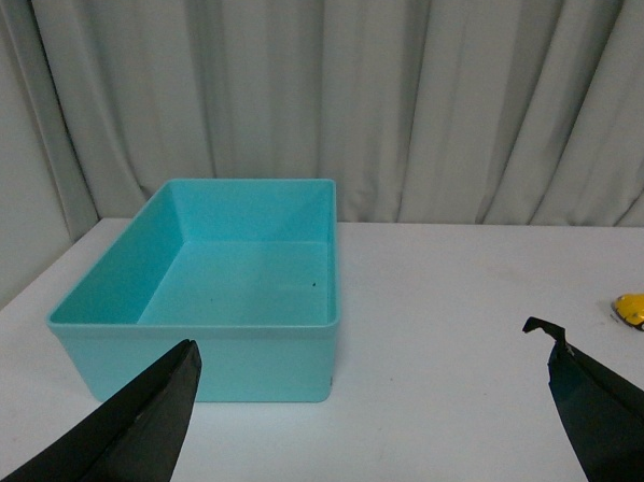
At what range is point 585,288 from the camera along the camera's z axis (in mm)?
559

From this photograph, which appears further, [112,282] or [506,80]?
[506,80]

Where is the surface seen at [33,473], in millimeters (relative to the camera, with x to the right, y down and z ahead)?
(-42, 34, 61)

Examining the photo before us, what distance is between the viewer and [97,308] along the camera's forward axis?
1.353 ft

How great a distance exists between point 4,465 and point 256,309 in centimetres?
26.3

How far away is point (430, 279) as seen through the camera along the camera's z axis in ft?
1.888

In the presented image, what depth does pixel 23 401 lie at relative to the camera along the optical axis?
0.391m

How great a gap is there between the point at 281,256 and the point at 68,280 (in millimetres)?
283

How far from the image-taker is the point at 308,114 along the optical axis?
61.2 centimetres

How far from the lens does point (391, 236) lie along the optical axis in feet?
2.258

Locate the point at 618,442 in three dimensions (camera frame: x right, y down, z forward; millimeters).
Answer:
(55, 37, 77)

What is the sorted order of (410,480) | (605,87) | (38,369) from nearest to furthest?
1. (410,480)
2. (38,369)
3. (605,87)

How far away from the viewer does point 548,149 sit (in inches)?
24.71

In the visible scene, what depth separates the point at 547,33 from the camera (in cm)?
55.5

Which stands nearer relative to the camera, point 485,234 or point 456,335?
point 456,335

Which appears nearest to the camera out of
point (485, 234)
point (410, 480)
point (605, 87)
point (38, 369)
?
point (410, 480)

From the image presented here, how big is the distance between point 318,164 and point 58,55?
37.1 cm

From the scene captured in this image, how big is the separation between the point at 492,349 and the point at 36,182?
0.607 metres

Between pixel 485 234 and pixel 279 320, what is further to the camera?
pixel 485 234

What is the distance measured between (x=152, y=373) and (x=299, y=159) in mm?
579

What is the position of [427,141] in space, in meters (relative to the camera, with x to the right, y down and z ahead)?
(0.150, -0.142, 0.617)

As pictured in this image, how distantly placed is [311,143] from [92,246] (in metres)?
0.365

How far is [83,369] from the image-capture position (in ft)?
1.194
